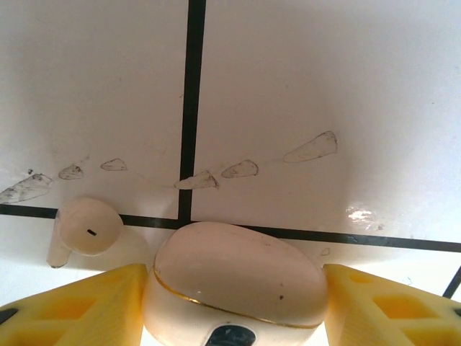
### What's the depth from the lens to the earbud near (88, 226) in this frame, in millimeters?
82 millimeters

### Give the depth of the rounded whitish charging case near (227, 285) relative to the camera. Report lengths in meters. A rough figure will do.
0.07 meters

